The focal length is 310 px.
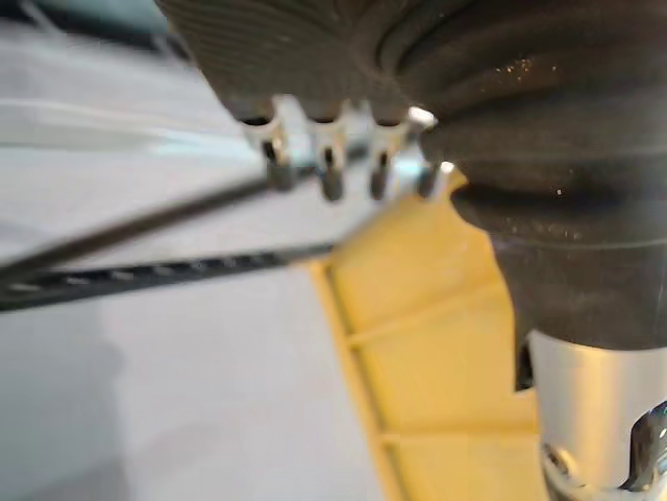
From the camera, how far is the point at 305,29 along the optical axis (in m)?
0.079

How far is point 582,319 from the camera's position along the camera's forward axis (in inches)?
3.29

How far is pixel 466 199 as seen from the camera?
0.255 feet

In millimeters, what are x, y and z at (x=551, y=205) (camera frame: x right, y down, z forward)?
(39, -10, 60)

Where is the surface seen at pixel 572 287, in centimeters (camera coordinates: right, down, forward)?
(5.8, 0.7, 8.1)

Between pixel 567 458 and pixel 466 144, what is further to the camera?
pixel 567 458

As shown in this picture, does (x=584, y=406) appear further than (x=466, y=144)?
Yes

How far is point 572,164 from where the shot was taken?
0.181ft

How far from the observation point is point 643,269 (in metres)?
0.073

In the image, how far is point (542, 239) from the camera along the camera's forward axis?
0.064 m

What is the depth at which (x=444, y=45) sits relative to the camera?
2.37 inches

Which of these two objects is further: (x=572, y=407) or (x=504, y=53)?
(x=572, y=407)

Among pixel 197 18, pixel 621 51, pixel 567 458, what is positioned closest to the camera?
pixel 621 51

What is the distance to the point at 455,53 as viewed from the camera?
0.195ft

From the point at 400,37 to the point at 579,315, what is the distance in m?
0.081

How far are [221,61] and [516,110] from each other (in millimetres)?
83

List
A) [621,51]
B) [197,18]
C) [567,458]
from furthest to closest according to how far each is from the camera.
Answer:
[567,458], [197,18], [621,51]

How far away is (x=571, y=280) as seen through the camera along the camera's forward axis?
0.080 metres

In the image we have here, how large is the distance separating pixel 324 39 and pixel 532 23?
0.050 metres

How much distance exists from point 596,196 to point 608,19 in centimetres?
2.7

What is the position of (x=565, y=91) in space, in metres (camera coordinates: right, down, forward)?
(0.035, -0.026, 0.050)

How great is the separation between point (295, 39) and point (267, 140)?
0.226 feet
